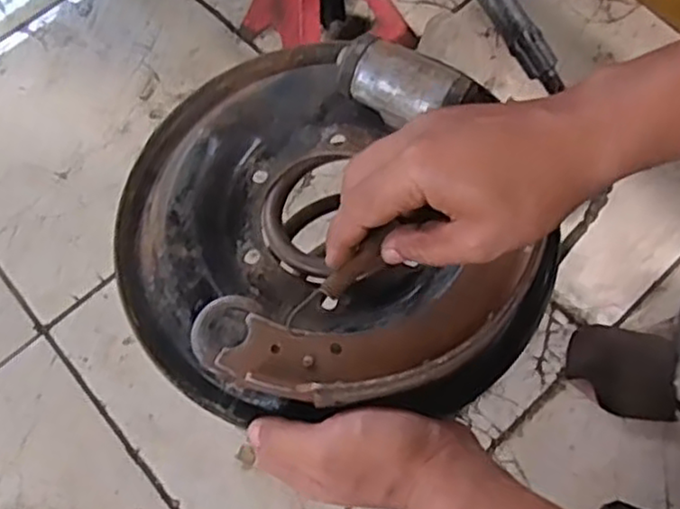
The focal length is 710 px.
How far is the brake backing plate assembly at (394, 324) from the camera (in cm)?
43.5
